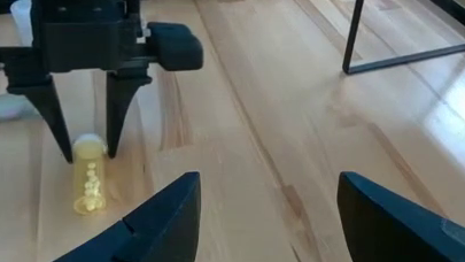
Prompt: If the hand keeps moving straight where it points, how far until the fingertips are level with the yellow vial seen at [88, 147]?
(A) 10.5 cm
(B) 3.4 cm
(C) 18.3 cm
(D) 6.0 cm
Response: (C)

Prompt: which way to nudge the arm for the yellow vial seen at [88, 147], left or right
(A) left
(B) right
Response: (A)

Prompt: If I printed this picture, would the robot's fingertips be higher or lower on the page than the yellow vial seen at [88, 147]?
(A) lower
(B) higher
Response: (A)

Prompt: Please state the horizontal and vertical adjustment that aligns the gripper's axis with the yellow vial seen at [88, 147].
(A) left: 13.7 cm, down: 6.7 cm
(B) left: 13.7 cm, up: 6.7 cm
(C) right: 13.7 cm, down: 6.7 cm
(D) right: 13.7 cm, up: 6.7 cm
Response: (A)

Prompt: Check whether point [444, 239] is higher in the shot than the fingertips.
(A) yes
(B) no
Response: (B)

